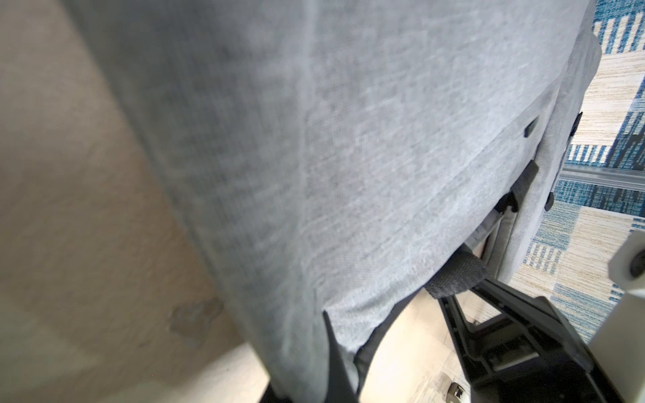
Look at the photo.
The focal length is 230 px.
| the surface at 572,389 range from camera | 0.132 meters |
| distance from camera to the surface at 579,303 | 0.573 meters |
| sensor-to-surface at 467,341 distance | 0.168 meters |
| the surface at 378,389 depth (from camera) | 0.186 meters |
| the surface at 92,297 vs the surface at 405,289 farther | the surface at 405,289 |
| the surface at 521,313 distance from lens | 0.151 meters |
